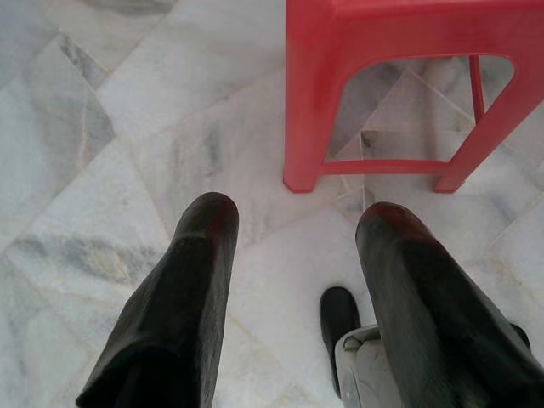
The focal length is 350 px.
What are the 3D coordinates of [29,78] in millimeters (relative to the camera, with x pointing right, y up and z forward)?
(-590, 306, 835)

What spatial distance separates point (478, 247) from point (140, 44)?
848 mm

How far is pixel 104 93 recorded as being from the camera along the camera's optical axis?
2.605ft

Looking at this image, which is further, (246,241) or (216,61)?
(216,61)

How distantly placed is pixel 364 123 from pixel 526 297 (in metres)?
0.434

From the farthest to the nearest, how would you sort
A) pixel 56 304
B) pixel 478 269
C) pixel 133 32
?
1. pixel 133 32
2. pixel 56 304
3. pixel 478 269

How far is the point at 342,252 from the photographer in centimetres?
65.7

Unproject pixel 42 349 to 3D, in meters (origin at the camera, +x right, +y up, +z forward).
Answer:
(-0.464, -0.292, 0.697)

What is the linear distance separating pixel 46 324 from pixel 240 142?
544 mm

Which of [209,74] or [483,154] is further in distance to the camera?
[209,74]

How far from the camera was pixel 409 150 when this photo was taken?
680 millimetres

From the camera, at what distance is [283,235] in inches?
26.60

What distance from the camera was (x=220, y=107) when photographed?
2.448 ft

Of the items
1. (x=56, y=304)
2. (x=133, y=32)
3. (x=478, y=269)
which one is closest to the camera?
(x=478, y=269)

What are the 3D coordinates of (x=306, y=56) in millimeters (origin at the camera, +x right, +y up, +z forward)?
(28, 125, 290)

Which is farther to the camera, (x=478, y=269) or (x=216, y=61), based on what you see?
(x=216, y=61)

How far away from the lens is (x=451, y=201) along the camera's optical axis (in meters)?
0.655

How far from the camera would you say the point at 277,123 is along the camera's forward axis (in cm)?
72.1

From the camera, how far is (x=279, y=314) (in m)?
0.650

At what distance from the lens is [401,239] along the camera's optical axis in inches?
3.08

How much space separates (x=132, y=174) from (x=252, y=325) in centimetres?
40.2

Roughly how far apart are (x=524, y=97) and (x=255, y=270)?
19.44 inches

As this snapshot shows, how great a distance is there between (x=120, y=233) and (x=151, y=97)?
0.309 m
